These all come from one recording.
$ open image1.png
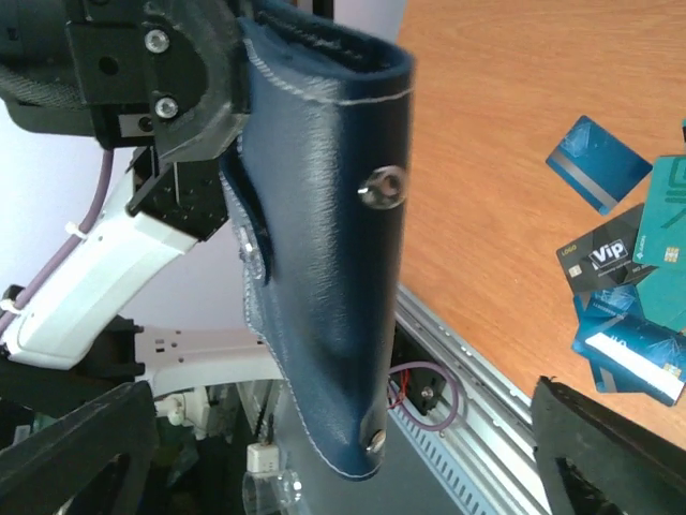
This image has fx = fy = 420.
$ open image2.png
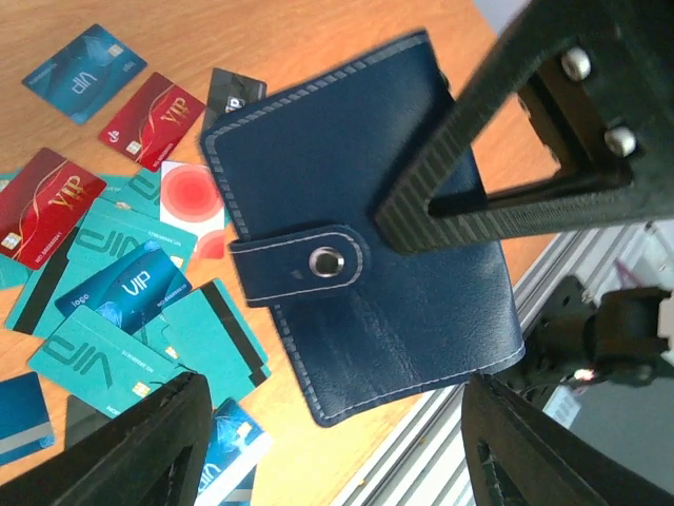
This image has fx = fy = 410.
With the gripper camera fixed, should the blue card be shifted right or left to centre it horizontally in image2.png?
Right.
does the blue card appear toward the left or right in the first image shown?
Right.
